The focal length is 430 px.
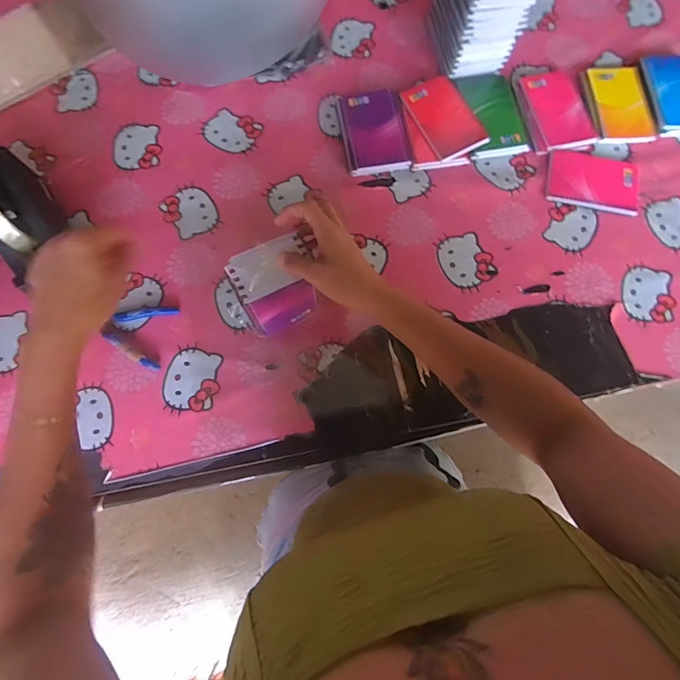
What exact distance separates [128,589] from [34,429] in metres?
1.263

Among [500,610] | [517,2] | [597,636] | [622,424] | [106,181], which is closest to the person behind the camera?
[597,636]

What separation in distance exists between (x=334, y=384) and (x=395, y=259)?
0.200 metres

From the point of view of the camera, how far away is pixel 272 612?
0.841 feet

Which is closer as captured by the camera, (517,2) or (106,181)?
(517,2)

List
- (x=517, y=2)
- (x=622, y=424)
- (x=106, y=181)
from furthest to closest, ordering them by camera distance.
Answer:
(x=622, y=424), (x=106, y=181), (x=517, y=2)

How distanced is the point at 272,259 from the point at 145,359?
9.27 inches

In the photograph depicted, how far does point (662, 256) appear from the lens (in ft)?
2.093

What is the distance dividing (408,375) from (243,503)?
1011 mm

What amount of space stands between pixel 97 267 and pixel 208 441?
274 mm

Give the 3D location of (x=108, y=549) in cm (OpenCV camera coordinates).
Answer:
(-71.1, 63.2, 133.2)

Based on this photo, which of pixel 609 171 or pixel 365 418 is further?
pixel 609 171

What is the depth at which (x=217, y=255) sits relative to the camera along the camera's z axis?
599 mm

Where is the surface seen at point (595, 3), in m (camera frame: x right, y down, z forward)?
(0.445, -0.591, 0.724)

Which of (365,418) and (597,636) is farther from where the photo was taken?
(365,418)

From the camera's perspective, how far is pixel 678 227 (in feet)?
2.112

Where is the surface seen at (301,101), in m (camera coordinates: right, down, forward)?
(-0.063, -0.384, 0.656)

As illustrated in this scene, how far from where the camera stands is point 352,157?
0.618 metres

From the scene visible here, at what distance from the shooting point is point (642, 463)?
355 millimetres

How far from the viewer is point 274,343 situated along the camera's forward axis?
1.893ft

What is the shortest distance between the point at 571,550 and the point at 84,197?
2.327ft

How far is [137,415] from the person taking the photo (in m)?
0.555

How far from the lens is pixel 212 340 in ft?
1.892
